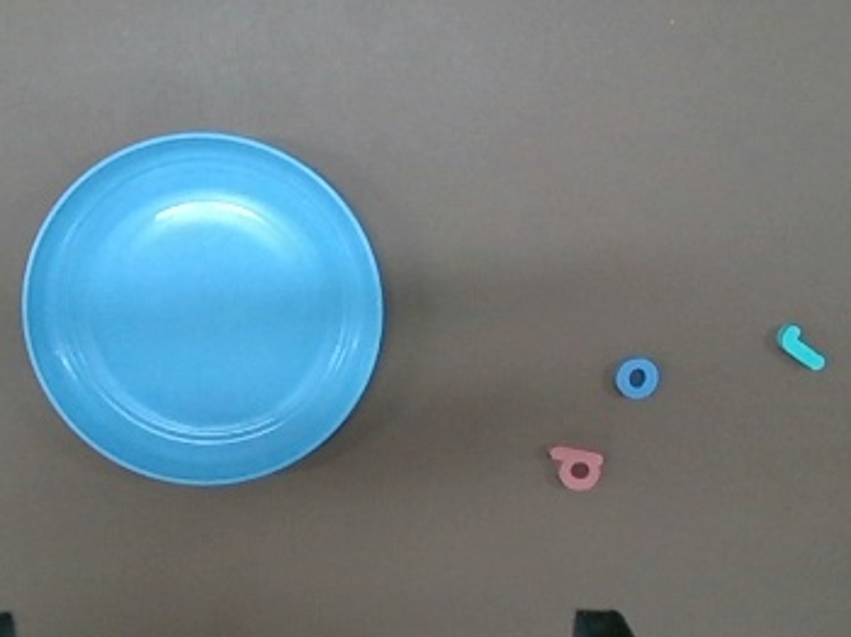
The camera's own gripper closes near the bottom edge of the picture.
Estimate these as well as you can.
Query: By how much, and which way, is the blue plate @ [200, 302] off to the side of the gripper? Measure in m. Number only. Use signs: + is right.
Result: -0.080
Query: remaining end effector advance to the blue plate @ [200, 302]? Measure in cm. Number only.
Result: 37.5
